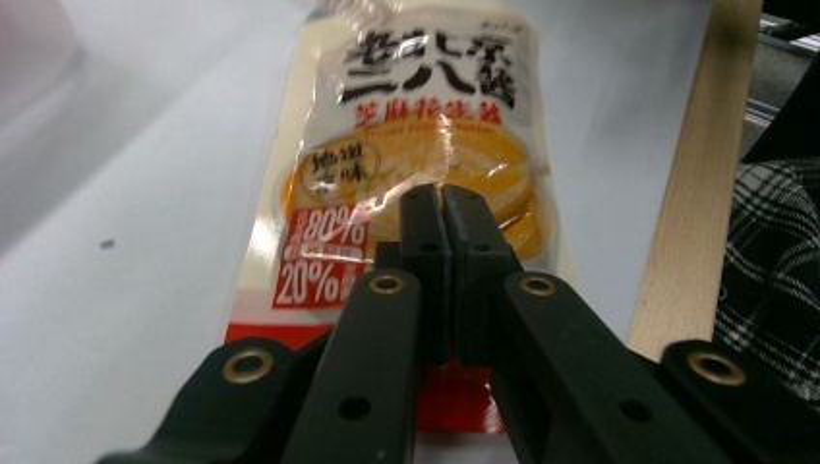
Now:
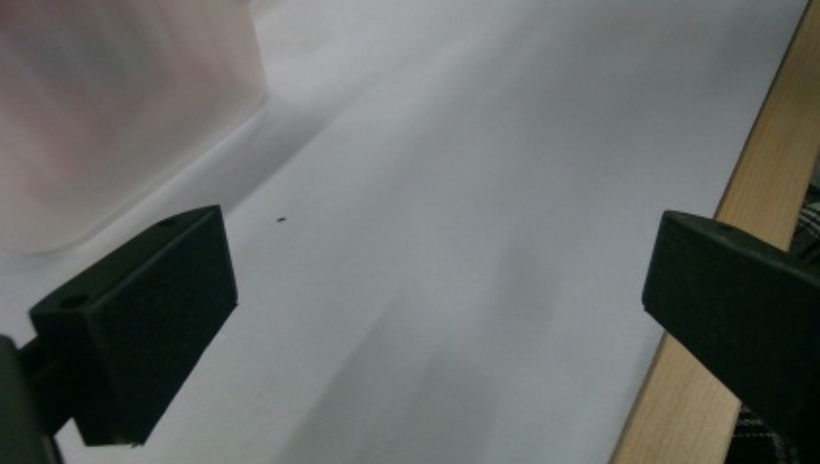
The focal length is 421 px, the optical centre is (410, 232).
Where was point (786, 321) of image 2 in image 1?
on the gripper
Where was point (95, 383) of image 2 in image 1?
on the gripper
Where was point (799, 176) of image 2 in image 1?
[739, 147]
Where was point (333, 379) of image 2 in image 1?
out of view
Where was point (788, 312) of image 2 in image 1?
on the gripper
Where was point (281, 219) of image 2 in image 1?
[109, 241]
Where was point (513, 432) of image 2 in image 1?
out of view
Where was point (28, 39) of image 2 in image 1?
out of view
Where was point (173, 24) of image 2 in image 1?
out of view
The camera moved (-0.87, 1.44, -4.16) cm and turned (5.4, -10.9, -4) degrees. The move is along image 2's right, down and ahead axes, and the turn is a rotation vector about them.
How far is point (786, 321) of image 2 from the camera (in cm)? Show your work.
Match in image 1: it moves with the camera, so can't triangulate
Depth ≈ 6.1 cm
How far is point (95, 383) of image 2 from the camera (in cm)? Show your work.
Match in image 1: it moves with the camera, so can't triangulate
Depth ≈ 5.5 cm
